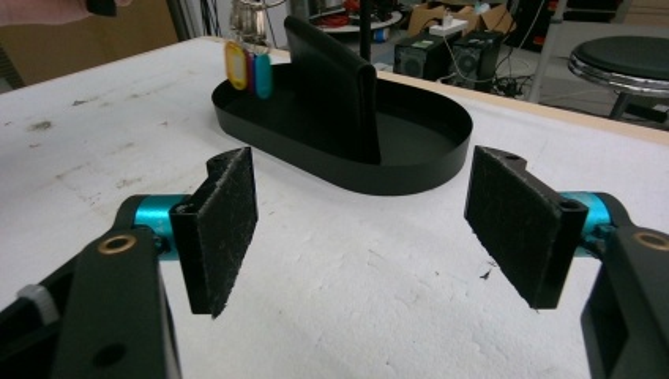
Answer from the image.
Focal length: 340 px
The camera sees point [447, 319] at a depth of 19.1 cm.
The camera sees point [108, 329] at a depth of 4.9 cm.
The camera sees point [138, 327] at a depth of 4.9 cm.
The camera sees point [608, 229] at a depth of 7.7 cm.
